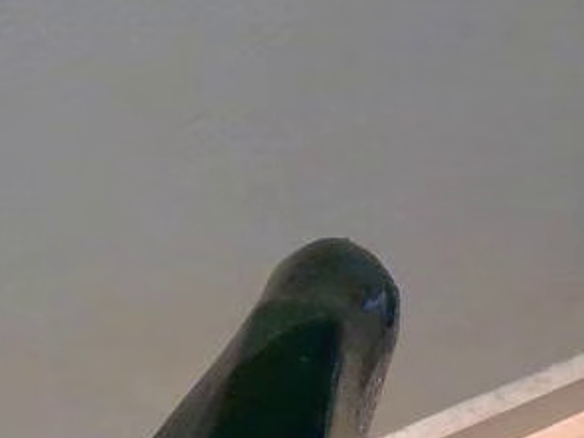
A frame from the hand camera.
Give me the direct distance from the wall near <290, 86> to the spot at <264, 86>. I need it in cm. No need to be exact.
1cm
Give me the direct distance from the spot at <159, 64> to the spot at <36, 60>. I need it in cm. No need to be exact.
4cm
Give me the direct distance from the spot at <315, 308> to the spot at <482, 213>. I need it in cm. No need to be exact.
35cm
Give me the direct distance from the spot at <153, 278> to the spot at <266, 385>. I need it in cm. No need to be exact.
30cm
